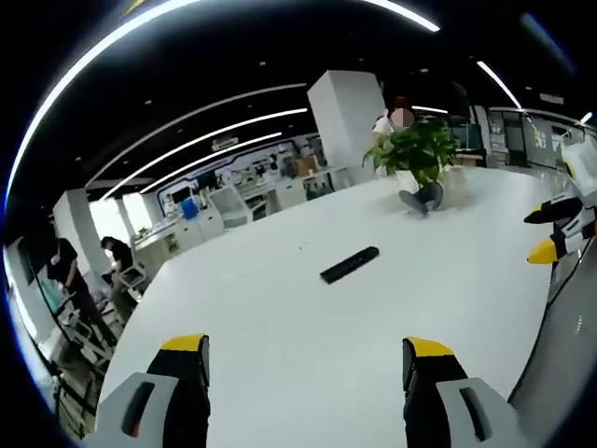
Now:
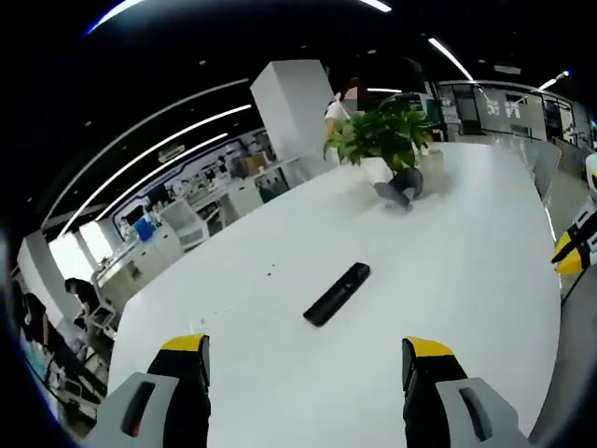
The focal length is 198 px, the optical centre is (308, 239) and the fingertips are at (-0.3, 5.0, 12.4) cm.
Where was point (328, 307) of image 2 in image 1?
[340, 271]
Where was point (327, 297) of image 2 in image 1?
[341, 265]
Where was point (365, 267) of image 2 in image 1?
[375, 249]
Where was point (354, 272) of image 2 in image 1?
[366, 251]
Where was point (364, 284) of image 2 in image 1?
[372, 261]
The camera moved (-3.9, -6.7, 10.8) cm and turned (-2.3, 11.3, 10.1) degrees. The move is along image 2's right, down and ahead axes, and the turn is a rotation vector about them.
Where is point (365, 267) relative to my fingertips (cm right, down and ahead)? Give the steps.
Match in image 1: (375, 249)
Lens distortion: small
Corrected for the turn = (375, 249) rotated by (2.3, -11.3, -10.1) degrees = (334, 233)
Parallax in y = 233 - 267 = -34 px
Pixels from centre = 233 - 239 = -6 px
Depth = (focal length * move down - pixels from centre * move ahead) / parallax = (198 * (-6.7) - (-6) * 10.8) / (-34) = (-1326.6 - (-64.8)) / (-34) = -1261.8 / (-34) = 37.1 cm
Right of the camera ≈ 10.9 cm
Down from the camera ≈ 5.5 cm
Offset = (right, down, depth) - fingertips = (10.9, 5.5, 37.1) - (-0.3, 5.0, 12.4) = (11.2, 0.5, 24.7) cm
Would closing now pinch that exact spot? no
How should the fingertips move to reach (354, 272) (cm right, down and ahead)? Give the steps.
Match in image 1: (366, 251)
Lens distortion: small
Corrected for the turn = (366, 251) rotated by (2.3, -11.3, -10.1) degrees = (326, 236)
Parallax in y = 236 - 272 = -36 px
Pixels from centre = 236 - 239 = -3 px
Depth = (focal length * move down - pixels from centre * move ahead) / parallax = (198 * (-6.7) - (-3) * 10.8) / (-36) = (-1326.6 - (-32.4)) / (-36) = -1294.2 / (-36) = 36.0 cm
Right of the camera = (x - centre x) * depth / focal length = (354 - 308) * 36.0 / 198 = 8.4 cm
Down from the camera = (y - centre y) * depth / focal length = (272 - 239) * 36.0 / 198 = 6.0 cm
Offset = (right, down, depth) - fingertips = (8.4, 6.0, 36.0) - (-0.3, 5.0, 12.4) = (8.7, 1.0, 23.6) cm
Would closing now pinch that exact spot? no
